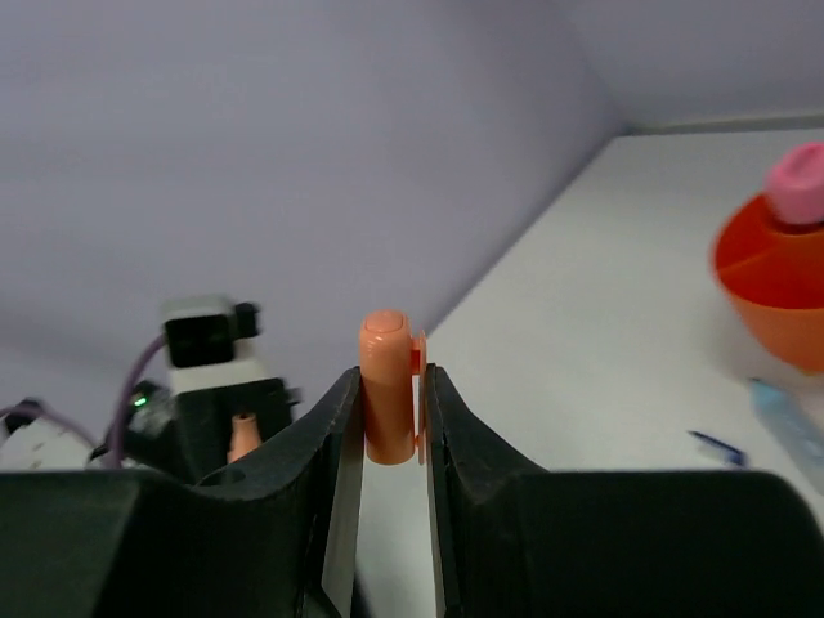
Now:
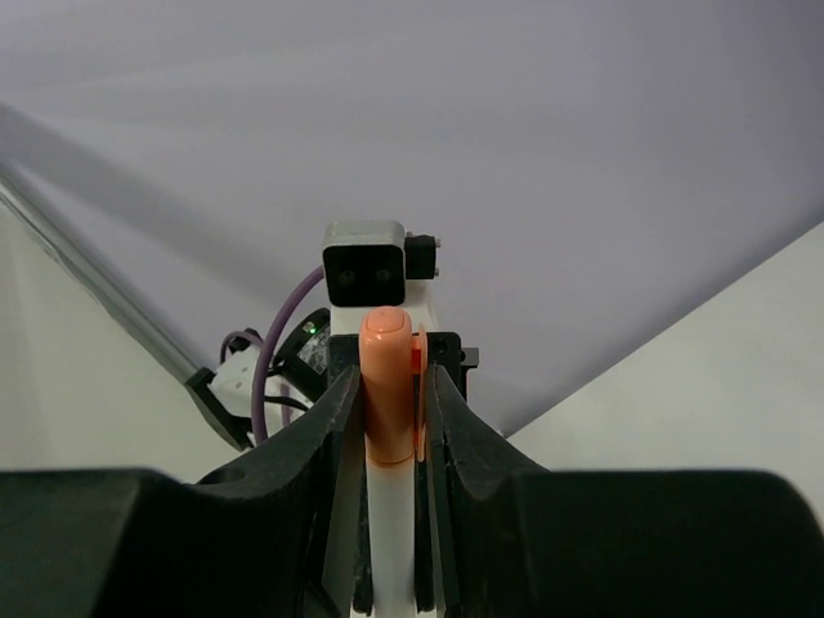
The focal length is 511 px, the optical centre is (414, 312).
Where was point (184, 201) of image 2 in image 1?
out of view
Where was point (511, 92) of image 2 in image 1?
[270, 144]
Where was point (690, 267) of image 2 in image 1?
[452, 276]
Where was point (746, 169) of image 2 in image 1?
[476, 192]
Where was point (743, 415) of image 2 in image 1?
[500, 391]
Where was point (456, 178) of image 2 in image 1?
[232, 228]
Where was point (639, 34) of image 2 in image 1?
[371, 89]
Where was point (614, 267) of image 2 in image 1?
[391, 286]
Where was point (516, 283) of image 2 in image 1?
[309, 316]
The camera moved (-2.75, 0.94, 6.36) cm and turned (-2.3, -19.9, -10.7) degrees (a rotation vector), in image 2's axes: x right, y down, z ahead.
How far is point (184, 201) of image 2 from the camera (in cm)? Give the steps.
Match in image 1: out of view, so can't triangulate
Estimated depth ≈ 70.3 cm
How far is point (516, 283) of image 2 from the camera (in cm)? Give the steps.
Match in image 1: (309, 316)
Lens distortion: small
Without the rotation = (309, 316) rotated by (2.3, 19.9, 10.7) degrees = (490, 293)
Shift in x = 490 - 516 = -26 px
Pixels from centre = 490 - 414 = 76 px
Depth = (focal length · move right - pixels from centre · move ahead) / shift = (511 · (-2.75) - 76 · 6.36) / (-26) = (-1405.25 - 483.36) / (-26) = -1888.61 / (-26) = 72.6 cm
